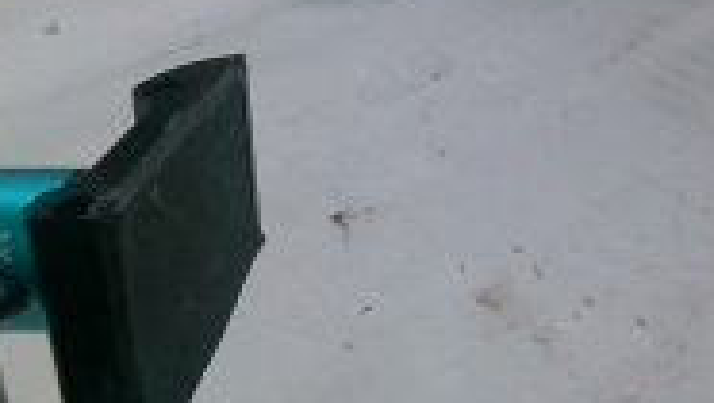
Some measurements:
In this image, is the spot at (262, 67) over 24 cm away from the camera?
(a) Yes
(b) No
a
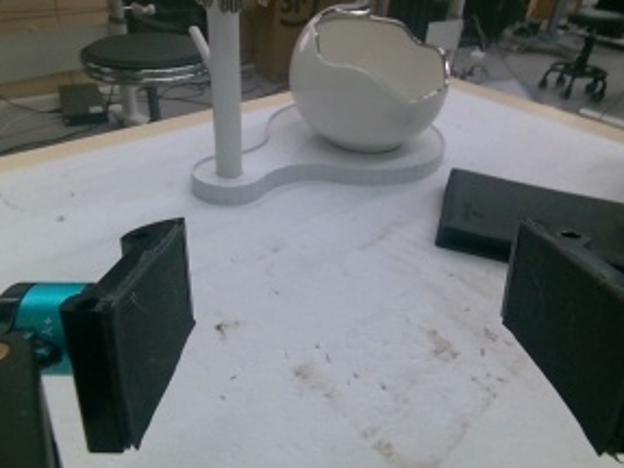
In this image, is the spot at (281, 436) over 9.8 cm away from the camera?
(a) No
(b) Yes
b
